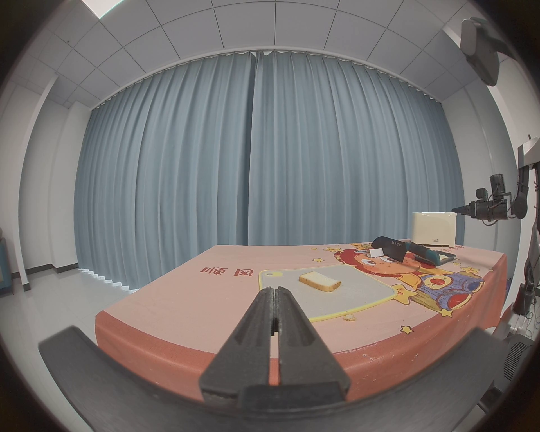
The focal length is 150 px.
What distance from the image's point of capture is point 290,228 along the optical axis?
1204 mm

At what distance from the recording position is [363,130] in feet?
3.85

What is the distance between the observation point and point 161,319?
156 mm

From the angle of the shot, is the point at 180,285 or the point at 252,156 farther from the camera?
the point at 252,156

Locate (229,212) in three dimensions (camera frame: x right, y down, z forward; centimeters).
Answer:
(-32.7, -2.8, 117.7)

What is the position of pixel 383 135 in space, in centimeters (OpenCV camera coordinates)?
(119.0, -84.4, 117.1)

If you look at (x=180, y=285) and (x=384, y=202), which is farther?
(x=384, y=202)

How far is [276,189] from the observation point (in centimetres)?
117.5

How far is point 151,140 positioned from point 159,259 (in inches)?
48.97

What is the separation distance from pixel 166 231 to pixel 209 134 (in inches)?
38.92

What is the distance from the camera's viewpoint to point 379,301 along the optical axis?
19.5 cm

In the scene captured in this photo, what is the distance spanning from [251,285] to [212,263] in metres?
0.19

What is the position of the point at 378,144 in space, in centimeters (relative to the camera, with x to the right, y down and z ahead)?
(109.7, -71.8, 117.4)

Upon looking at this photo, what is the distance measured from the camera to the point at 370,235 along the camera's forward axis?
1203mm

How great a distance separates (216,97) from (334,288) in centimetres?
177.2

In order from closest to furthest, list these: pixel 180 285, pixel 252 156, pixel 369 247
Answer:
pixel 180 285 → pixel 369 247 → pixel 252 156

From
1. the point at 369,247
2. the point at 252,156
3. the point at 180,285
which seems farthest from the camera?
the point at 252,156

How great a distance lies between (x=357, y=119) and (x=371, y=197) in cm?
78.8

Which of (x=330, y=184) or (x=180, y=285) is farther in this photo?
(x=330, y=184)

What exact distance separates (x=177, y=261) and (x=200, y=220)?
463 mm

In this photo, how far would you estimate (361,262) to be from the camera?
402 mm

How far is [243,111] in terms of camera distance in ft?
3.81

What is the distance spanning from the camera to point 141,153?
3.902ft
